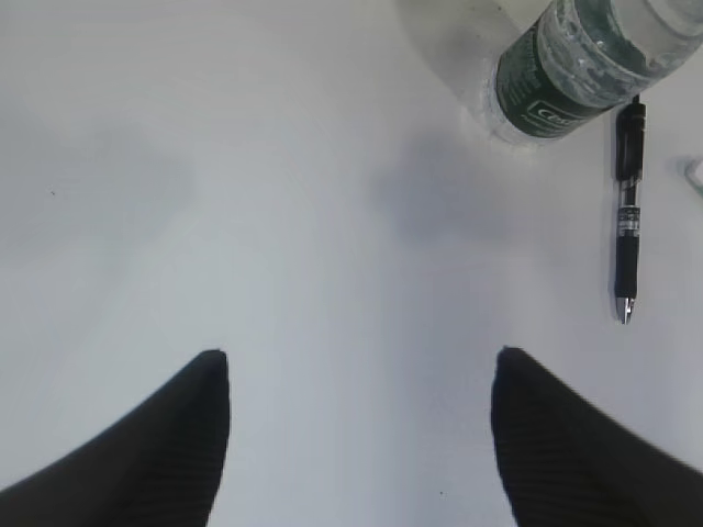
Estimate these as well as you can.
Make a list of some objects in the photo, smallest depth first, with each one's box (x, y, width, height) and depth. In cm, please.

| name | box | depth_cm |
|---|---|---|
| clear plastic water bottle | [487, 0, 216, 144] | 23.9 |
| black pen | [614, 96, 32, 228] | 34.3 |
| small white object | [684, 157, 19, 32] | 34.8 |

